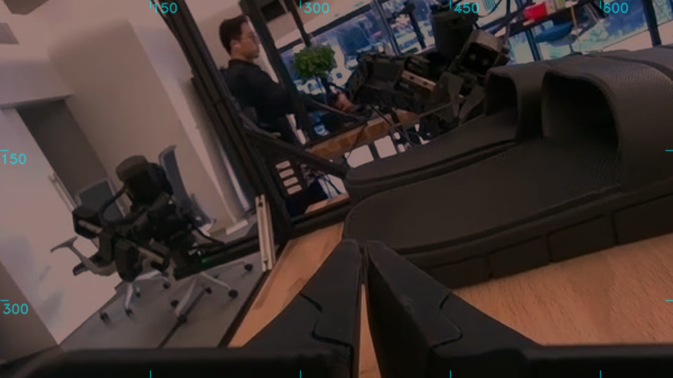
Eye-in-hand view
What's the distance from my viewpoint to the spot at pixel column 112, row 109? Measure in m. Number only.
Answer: 4.38
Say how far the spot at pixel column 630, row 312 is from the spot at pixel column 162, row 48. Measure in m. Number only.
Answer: 4.84
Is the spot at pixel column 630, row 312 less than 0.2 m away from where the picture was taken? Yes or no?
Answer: no
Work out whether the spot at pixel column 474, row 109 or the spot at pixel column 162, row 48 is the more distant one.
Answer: spot at pixel column 162, row 48
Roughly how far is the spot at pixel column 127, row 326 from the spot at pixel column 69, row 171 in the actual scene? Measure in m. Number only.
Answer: 1.94
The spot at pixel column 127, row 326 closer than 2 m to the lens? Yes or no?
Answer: no
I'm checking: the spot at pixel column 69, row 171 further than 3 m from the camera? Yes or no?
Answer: yes
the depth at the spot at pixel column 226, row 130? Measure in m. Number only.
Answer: 0.77
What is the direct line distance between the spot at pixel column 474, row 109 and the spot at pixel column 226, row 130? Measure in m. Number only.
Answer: 0.44
